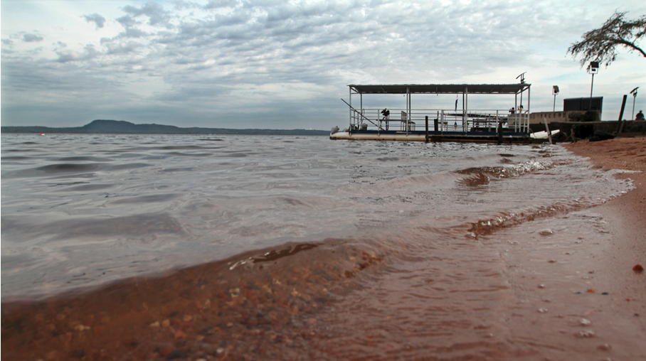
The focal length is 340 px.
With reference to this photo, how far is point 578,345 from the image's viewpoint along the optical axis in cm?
114

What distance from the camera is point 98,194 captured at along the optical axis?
4.16m

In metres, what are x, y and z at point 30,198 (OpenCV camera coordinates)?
(-3.33, 0.21, 3.91)

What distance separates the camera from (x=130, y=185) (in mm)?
4875

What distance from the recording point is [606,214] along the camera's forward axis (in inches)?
117

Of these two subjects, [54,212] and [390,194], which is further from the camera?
[390,194]

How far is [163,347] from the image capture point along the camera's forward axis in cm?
119

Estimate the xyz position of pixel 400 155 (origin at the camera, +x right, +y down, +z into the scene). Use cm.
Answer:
(259, -84, 1141)

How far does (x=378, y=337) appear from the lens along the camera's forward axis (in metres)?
1.24

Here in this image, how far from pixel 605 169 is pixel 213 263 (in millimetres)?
7296

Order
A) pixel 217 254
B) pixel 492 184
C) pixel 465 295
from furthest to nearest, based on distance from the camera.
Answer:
1. pixel 492 184
2. pixel 217 254
3. pixel 465 295

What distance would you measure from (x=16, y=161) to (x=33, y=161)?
1.80ft

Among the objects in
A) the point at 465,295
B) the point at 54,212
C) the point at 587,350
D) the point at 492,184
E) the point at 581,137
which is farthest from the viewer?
the point at 581,137

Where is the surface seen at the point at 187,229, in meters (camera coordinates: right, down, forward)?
(-1.04, 0.37, 2.64)

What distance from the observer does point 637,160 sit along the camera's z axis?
7410 millimetres

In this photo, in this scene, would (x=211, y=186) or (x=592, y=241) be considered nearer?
(x=592, y=241)

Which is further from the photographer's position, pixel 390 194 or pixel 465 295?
pixel 390 194

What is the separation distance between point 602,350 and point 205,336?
4.38ft

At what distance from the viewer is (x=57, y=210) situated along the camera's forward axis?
327 cm

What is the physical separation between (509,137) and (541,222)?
2054cm

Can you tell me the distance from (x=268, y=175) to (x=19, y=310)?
452 centimetres

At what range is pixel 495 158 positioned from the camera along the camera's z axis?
9.98 m

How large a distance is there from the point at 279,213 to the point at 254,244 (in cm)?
93
